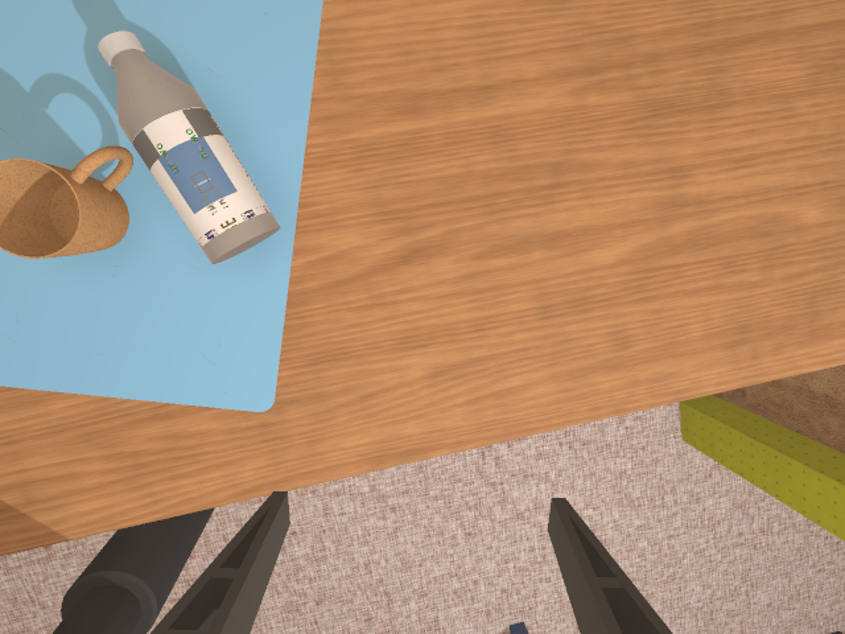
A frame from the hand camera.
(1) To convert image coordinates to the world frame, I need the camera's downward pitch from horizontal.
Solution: 77 deg
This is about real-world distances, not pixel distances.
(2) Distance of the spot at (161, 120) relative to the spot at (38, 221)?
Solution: 15.3 centimeters
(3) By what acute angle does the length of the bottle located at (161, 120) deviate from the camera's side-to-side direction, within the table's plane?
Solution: 61 deg
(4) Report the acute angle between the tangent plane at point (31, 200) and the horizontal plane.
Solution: 86 deg
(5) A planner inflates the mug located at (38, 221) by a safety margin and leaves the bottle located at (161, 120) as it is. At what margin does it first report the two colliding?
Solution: 0.5 centimeters
